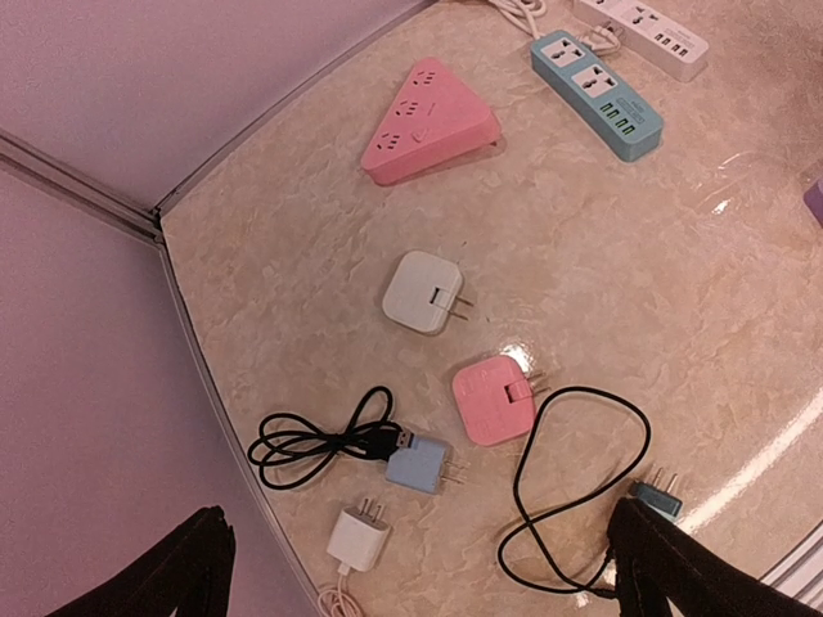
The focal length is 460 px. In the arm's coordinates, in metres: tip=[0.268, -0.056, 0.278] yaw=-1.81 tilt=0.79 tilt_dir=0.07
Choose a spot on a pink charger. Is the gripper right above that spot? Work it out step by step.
Pink charger: pixel (493, 391)
Going straight down, the gripper lands at: (518, 463)
Error right in the picture ≈ -0.017 m
Error up in the picture ≈ 0.059 m
Picture right, in the arm's axes = (cos(yaw), sin(yaw)) = (cos(-1.81), sin(-1.81)) = (-0.237, -0.972)
Picture up, in the arm's axes = (-sin(yaw), cos(yaw)) = (0.972, -0.237)
Move = error right × picture right + error up × picture up = -0.017 × (-0.237, -0.972) + 0.059 × (0.972, -0.237) = (0.061, 0.003) m
Goal = tip + move = (0.268, -0.056) + (0.061, 0.003) = (0.329, -0.053) m
Length of the move = √(0.061² + 0.003²) = 0.061 m
Lined up (within 0.02 m)? 0.061 ≥ 0.02, so no
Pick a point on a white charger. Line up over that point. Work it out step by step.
White charger: pixel (421, 296)
Going straight down, the gripper lands at: (518, 463)
Error right in the picture ≈ -0.073 m
Error up in the picture ≈ 0.143 m
Picture right, in the arm's axes = (cos(yaw), sin(yaw)) = (cos(-1.81), sin(-1.81)) = (-0.237, -0.972)
Picture up, in the arm's axes = (-sin(yaw), cos(yaw)) = (0.972, -0.237)
Move = error right × picture right + error up × picture up = -0.073 × (-0.237, -0.972) + 0.143 × (0.972, -0.237) = (0.156, 0.037) m
Goal = tip + move = (0.268, -0.056) + (0.156, 0.037) = (0.424, -0.019) m
Length of the move = √(0.156² + 0.037²) = 0.160 m
Lined up already (within 0.02 m)? 0.160 ≥ 0.02, so no
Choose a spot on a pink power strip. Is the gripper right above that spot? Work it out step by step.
Pink power strip: pixel (435, 121)
Going straight down, the gripper lands at: (518, 463)
Error right in the picture ≈ -0.046 m
Error up in the picture ≈ 0.301 m
Picture right, in the arm's axes = (cos(yaw), sin(yaw)) = (cos(-1.81), sin(-1.81)) = (-0.237, -0.972)
Picture up, in the arm's axes = (-sin(yaw), cos(yaw)) = (0.972, -0.237)
Move = error right × picture right + error up × picture up = -0.046 × (-0.237, -0.972) + 0.301 × (0.972, -0.237) = (0.303, -0.027) m
Goal = tip + move = (0.268, -0.056) + (0.303, -0.027) = (0.571, -0.083) m
Length of the move = √(0.303² + (-0.027)²) = 0.304 m
Lined up (within 0.02 m)? 0.304 ≥ 0.02, so no
